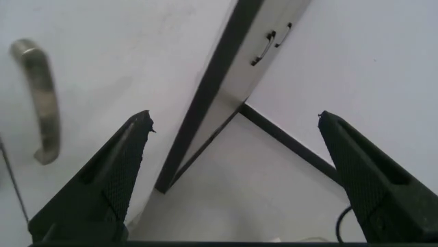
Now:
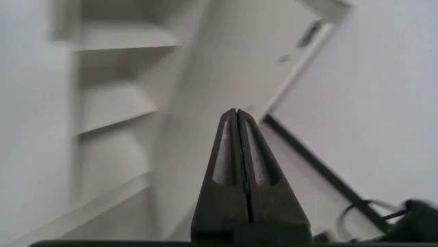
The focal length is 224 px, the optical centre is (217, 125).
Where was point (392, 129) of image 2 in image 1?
[376, 108]
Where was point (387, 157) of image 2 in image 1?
[373, 136]
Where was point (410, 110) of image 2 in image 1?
[391, 88]
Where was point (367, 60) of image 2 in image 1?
[344, 42]
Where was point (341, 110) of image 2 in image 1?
[324, 97]
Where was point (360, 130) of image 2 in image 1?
[344, 113]
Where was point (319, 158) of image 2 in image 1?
[307, 146]
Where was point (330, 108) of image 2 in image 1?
[311, 96]
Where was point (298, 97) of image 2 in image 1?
[277, 89]
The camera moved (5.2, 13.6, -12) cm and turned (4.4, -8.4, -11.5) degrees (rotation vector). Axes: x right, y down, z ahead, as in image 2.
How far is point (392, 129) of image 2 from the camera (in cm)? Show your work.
Match in image 1: (376, 108)
Lens distortion: small
Without the rotation = (376, 108) rotated by (-4.4, 8.4, 11.5) degrees = (430, 164)
Parallax in x = 430 − 392 = 38 px
Pixels from centre = 430 − 217 = 213 px
Depth = (focal length × move right − pixels from centre × move ahead) / parallax = (224 × 5.2 − 213 × (-12)) / 38 = (1164.8 − (-2556)) / 38 = 3720.8 / 38 = 97.9 cm
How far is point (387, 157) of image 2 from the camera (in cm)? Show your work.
Match in image 1: (373, 136)
Lens distortion: small
Without the rotation = (373, 136) rotated by (-4.4, 8.4, 11.5) degrees = (422, 195)
Parallax in y = 195 − 157 = 38 px
Pixels from centre = 195 − 125 = 70 px
Depth = (focal length × move down − pixels from centre × move ahead) / parallax = (224 × 13.6 − 70 × (-12)) / 38 = (3046.4 − (-840)) / 38 = 3886.4 / 38 = 102.3 cm
